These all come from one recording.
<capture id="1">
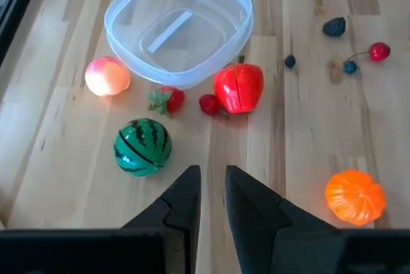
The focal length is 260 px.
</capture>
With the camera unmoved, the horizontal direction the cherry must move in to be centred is left.
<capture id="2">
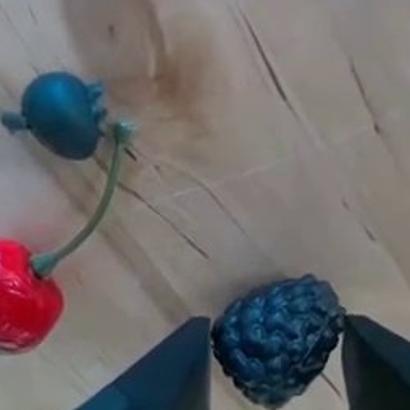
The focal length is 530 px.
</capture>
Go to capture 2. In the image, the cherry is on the left.
